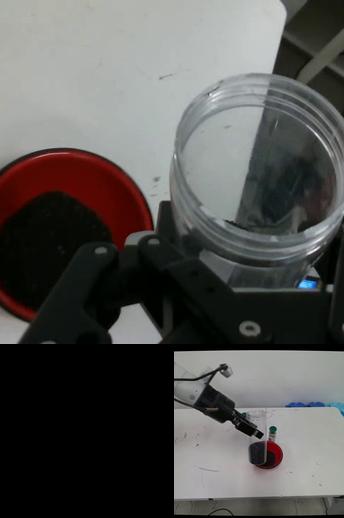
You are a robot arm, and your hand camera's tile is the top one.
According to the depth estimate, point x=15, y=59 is 48.0 centimeters from the camera.
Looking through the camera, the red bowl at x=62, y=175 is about 41.3 centimeters away.
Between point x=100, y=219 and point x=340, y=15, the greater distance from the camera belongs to point x=340, y=15.
